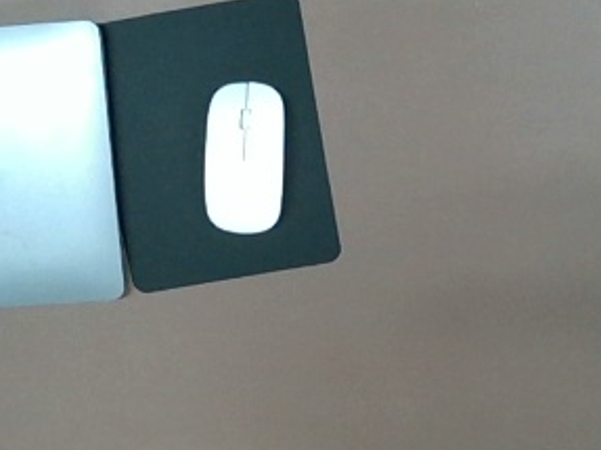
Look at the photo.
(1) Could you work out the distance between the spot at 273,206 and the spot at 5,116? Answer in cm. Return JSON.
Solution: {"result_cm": 21.0}
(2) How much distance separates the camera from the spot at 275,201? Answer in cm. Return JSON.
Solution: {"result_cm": 61.3}
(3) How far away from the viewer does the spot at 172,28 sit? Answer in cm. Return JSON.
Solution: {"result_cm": 60.5}
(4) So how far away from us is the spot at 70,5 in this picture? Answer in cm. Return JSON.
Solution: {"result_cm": 60.6}
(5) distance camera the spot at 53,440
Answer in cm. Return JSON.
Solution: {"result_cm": 65.6}
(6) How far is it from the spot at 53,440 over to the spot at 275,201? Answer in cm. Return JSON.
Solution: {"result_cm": 26.3}
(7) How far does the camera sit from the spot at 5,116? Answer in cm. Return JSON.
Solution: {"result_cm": 60.7}
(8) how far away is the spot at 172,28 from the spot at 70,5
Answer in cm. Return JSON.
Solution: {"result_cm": 7.9}
